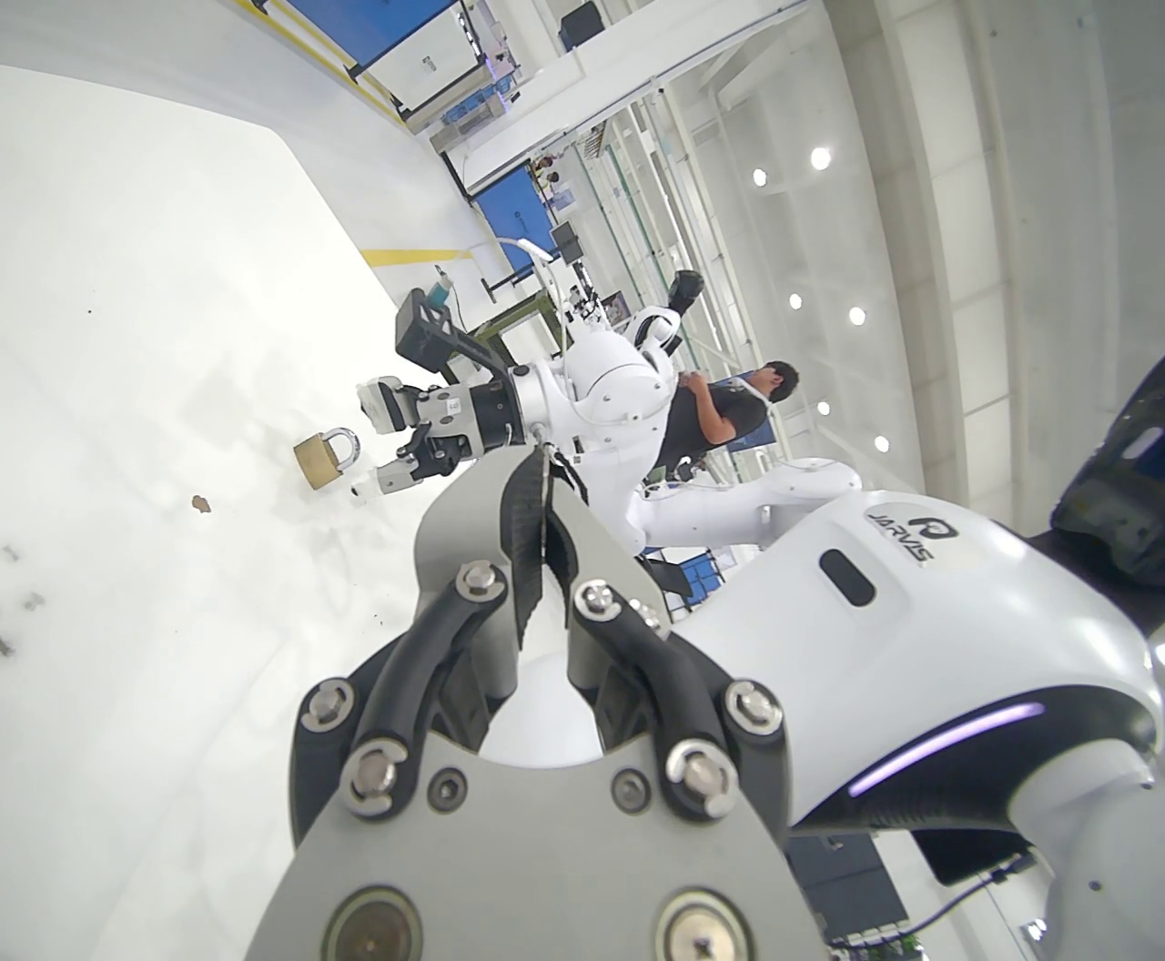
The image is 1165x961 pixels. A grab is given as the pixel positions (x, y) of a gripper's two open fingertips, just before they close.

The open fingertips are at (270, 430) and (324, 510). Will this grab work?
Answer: No

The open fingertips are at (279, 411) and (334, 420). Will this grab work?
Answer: No

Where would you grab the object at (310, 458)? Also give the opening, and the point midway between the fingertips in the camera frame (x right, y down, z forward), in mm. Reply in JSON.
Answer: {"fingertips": [[309, 430], [341, 483]], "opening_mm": 60, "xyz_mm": [-224, -27, 426]}

